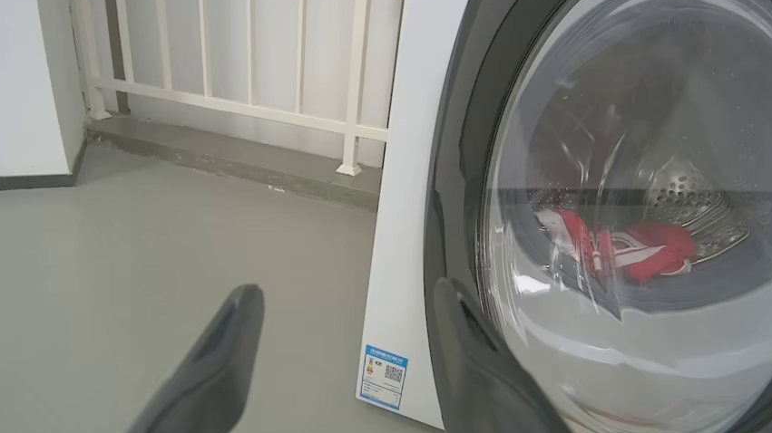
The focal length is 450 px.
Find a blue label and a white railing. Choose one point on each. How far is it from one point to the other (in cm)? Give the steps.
Blue label: pixel (382, 376), depth ~ 59.3 cm
White railing: pixel (250, 36), depth ~ 113.2 cm
Offset across the image ~ 73.7 cm
Depth offset = 113.2 - 59.3 = 53.9 cm
Total distance = sqrt(offset across the image**2 + depth offset**2) = sqrt(73.7**2 + 53.9**2) = 91.3 cm
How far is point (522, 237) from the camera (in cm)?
45.8
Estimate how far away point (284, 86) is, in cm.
117.7
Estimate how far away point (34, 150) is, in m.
1.054
